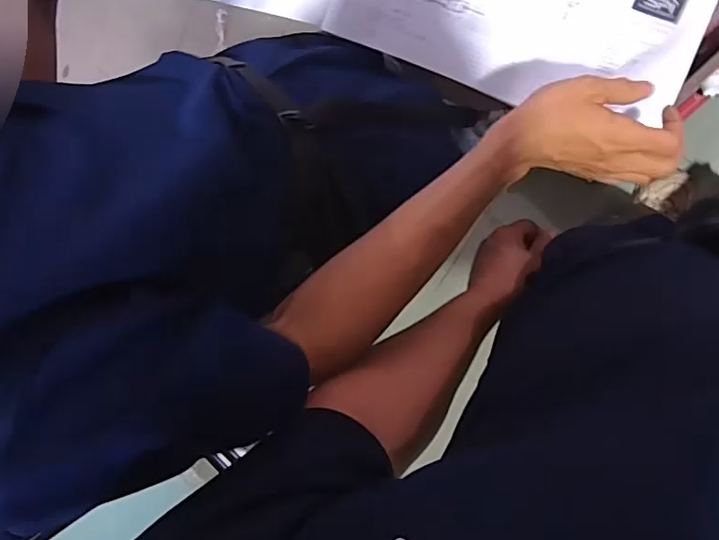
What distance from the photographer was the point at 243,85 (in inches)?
18.43

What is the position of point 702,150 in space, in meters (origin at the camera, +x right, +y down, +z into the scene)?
(0.775, -0.283, 1.110)

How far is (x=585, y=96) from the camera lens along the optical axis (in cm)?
39.2

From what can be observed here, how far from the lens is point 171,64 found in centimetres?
49.0

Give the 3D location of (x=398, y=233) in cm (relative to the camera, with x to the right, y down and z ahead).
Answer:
(2.9, -2.7, 41.8)

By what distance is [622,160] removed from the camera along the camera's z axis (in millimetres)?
400

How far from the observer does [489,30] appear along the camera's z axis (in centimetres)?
54.5

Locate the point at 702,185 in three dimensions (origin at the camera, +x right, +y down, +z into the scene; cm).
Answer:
(77.5, -20.1, 112.0)

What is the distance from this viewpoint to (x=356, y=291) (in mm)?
415

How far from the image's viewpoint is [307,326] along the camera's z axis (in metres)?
0.413

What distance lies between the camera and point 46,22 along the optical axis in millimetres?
464

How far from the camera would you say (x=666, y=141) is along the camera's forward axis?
385 mm
